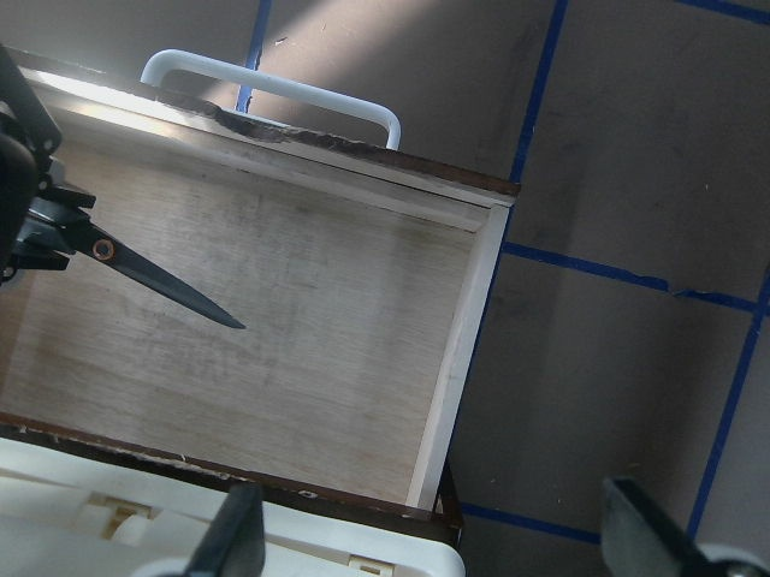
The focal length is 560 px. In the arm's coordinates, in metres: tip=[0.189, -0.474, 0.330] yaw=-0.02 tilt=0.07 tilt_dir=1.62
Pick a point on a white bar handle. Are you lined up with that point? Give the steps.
White bar handle: at (166, 60)
Going straight down, the gripper lands at: (410, 366)
Gap right in the picture ~ -0.147 m
Gap up in the picture ~ 0.196 m
Picture right, in the arm's axes = (cos(yaw), sin(yaw)) = (cos(-0.02), sin(-0.02)) = (1.000, -0.020)
Picture up, in the arm's axes = (-sin(yaw), cos(yaw)) = (0.020, 1.000)
Move = gap right * picture right + gap up * picture up = -0.147 * (1.000, -0.020) + 0.196 * (0.020, 1.000) = (-0.143, 0.199) m
Goal = tip + move = (0.189, -0.474) + (-0.143, 0.199) = (0.046, -0.275) m
Length of the move = sqrt((-0.143)**2 + 0.199**2) = 0.245 m
Lined up (within 0.02 m)? 0.245 >= 0.02, so no
